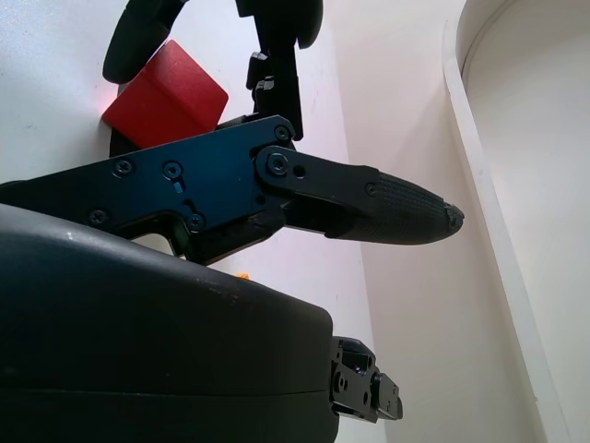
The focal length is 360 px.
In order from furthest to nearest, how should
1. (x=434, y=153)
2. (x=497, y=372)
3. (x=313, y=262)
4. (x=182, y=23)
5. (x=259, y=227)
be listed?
(x=434, y=153) → (x=497, y=372) → (x=313, y=262) → (x=182, y=23) → (x=259, y=227)

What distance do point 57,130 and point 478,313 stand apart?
2.259 ft

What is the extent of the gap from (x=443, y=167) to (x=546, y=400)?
1.500 feet

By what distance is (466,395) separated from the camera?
0.636m

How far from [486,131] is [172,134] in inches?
30.91

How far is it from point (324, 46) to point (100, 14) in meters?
0.669

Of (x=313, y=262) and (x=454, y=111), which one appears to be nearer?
(x=313, y=262)

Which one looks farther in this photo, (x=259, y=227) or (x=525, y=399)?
(x=525, y=399)

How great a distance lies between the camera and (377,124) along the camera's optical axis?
2.815ft

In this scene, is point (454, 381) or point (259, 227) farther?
point (454, 381)

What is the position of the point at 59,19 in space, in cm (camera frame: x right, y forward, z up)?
(-13.4, 19.9, 11.2)

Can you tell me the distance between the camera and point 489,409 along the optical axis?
0.620 meters

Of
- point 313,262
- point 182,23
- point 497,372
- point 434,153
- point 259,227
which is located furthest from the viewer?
point 434,153

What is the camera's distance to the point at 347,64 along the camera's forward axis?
3.029 ft

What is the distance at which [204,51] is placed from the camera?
0.334 meters

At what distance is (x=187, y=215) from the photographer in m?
0.083

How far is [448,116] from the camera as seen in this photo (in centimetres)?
80.6

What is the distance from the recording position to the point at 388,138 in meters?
0.839

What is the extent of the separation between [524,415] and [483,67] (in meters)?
0.734

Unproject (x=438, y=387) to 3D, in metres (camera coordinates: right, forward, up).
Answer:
(0.246, 0.652, -0.298)

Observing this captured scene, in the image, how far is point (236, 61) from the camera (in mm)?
393

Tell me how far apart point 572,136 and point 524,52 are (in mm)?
234

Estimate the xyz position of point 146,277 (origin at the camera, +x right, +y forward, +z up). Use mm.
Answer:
(-25, 58, -9)
